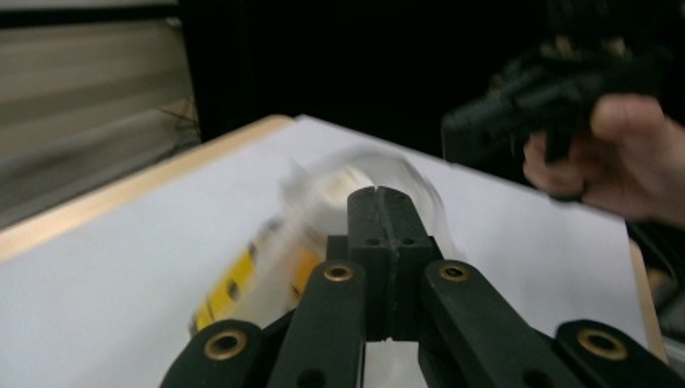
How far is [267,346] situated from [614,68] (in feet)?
0.790

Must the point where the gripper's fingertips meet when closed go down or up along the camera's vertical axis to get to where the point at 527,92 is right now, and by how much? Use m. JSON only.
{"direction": "up", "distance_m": 0.067}

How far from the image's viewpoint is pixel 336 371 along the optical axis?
0.156 feet

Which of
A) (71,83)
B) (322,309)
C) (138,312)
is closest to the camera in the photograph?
(322,309)

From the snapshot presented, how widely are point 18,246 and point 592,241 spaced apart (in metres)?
0.623

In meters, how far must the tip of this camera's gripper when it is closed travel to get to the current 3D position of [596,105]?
0.169

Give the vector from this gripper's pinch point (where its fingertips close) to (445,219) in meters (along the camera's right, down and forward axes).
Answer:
(0.113, 0.022, 0.306)

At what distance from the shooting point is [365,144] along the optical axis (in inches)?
22.83

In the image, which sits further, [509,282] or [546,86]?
[509,282]

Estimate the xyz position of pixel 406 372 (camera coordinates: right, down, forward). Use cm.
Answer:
(4.8, 13.6, 26.6)

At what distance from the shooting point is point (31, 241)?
1.058ft

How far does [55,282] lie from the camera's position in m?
0.289

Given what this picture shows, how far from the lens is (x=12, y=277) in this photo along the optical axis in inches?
11.37

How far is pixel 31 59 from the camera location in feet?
3.277

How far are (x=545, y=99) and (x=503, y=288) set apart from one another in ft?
0.727

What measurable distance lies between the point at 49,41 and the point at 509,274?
1318 millimetres

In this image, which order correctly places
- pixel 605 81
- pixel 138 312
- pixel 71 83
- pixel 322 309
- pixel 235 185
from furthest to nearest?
pixel 71 83 > pixel 235 185 > pixel 138 312 > pixel 605 81 > pixel 322 309

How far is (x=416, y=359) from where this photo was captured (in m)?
0.275

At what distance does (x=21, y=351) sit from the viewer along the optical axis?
9.53 inches

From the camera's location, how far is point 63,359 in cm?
24.1

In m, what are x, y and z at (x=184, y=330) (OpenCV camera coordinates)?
(-0.122, 0.106, 0.270)

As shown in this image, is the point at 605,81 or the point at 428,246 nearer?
the point at 428,246

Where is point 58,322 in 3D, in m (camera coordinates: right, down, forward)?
(-0.214, 0.097, 0.262)

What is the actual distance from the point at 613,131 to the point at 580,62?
0.158 feet

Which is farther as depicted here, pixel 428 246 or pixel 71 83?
pixel 71 83

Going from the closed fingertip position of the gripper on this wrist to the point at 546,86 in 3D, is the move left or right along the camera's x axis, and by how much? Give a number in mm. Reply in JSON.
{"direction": "right", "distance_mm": 112}

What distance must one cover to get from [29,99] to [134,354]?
117.7cm
